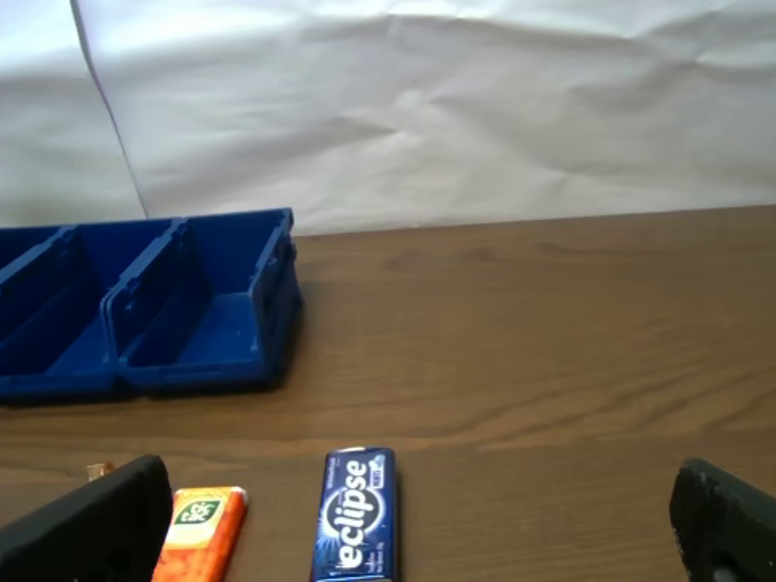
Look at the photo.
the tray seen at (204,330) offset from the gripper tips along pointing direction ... 30.8 cm
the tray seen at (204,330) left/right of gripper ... Left
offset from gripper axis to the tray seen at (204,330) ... Left: 19.5 cm; down: 16.7 cm
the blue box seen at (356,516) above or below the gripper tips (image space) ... Below
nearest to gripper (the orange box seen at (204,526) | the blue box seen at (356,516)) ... The blue box
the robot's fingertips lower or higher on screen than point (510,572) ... Higher
